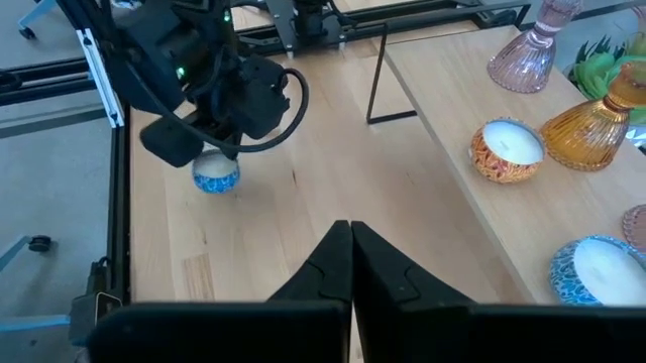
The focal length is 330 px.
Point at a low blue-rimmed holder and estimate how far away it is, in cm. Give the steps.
Pixel: (216, 170)
Endpoints: (192, 171), (239, 171)
Apparent span = 239 - 192 = 47 px
Real span ≈ 6.0 cm
Distance = focal length * real span / apparent span = 330 * 6.0 / 47 = 42.1 cm
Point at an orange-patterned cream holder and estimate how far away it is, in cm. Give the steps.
Pixel: (508, 146)
Endpoints: (476, 132), (536, 169)
Apparent span = sqrt((536 - 476)^2 + (169 - 132)^2) = 70 px
Real span ≈ 6.0 cm
Distance = focal length * real span / apparent span = 330 * 6.0 / 70 = 28.3 cm
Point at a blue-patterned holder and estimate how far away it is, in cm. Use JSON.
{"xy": [572, 293], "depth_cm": 23.2}
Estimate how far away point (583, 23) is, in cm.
207.2
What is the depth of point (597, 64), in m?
0.398
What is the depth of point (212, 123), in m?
0.356
